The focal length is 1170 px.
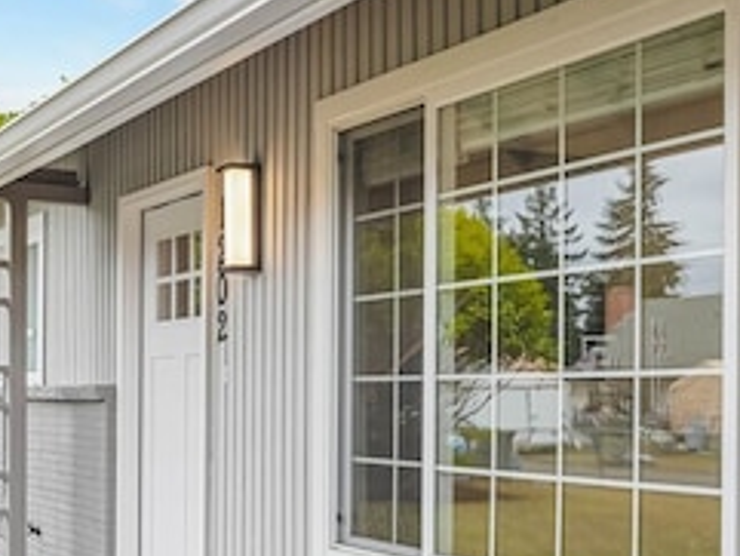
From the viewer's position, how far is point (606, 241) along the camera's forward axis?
311 cm

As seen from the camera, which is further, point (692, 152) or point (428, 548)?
point (428, 548)

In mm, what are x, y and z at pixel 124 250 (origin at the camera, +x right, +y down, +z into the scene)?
(-1204, -133, 5660)

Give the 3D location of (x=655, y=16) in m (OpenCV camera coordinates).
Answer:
(0.66, -0.61, 2.91)

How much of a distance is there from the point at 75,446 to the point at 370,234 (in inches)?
108

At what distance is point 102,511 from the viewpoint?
5628mm

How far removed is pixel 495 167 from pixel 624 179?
1.67 feet

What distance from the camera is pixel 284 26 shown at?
10.4 ft

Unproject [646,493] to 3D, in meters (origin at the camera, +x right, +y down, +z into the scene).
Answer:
(0.66, 0.53, 2.90)

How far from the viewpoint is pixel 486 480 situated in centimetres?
342

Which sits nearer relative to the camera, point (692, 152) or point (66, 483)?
point (692, 152)

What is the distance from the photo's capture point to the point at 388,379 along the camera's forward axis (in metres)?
3.85

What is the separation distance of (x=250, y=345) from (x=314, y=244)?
2.02 feet

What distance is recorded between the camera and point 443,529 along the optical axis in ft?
11.6

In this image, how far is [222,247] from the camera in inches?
179

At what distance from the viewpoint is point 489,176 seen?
3514 mm

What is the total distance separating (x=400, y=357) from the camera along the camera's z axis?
3803mm

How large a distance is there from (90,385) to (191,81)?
268cm

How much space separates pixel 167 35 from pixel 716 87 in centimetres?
157

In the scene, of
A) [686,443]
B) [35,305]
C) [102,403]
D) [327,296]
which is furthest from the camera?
[35,305]

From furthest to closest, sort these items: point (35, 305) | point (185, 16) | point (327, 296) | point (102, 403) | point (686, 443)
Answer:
point (35, 305)
point (102, 403)
point (327, 296)
point (185, 16)
point (686, 443)

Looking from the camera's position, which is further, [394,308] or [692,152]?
[394,308]

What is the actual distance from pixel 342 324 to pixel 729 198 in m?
1.60
